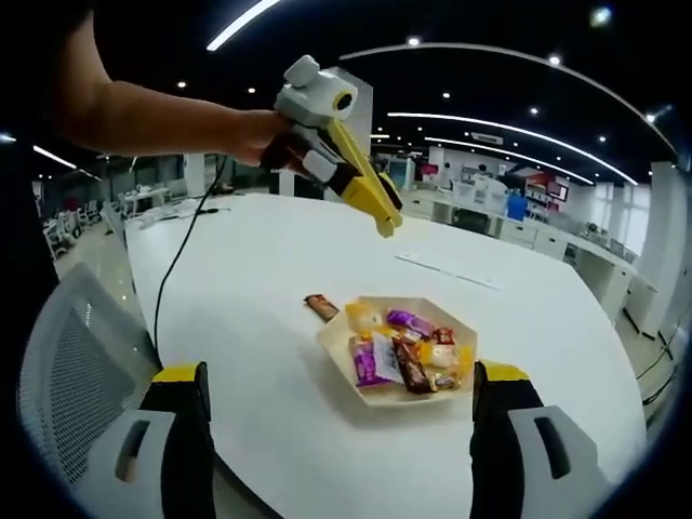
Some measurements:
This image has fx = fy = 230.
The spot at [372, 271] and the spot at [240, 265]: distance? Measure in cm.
around 31.2 cm
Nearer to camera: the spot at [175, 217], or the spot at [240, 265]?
the spot at [240, 265]
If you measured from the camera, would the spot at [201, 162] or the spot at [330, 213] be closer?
the spot at [330, 213]
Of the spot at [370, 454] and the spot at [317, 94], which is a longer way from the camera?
the spot at [317, 94]
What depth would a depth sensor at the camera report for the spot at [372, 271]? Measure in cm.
around 51.8 cm
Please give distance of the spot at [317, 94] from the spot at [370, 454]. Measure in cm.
around 35.5 cm
